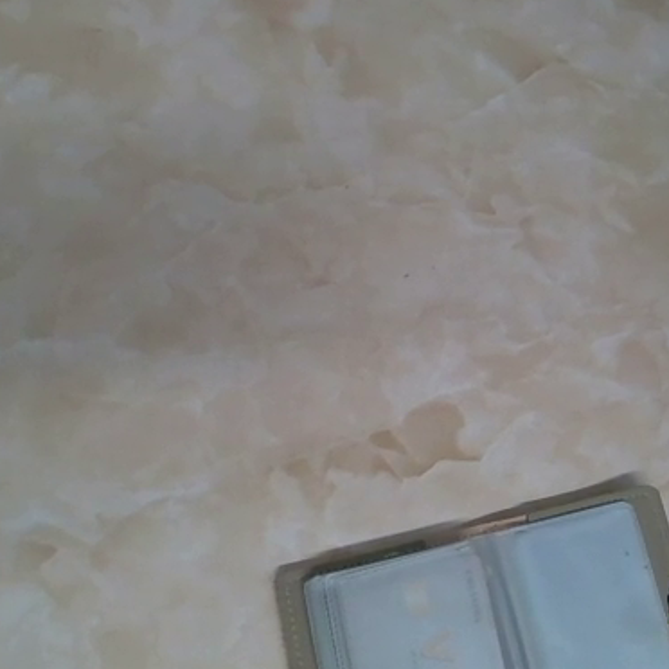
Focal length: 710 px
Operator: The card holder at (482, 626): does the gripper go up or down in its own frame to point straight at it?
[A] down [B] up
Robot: A
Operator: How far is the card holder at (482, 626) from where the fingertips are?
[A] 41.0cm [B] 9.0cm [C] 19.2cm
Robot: C
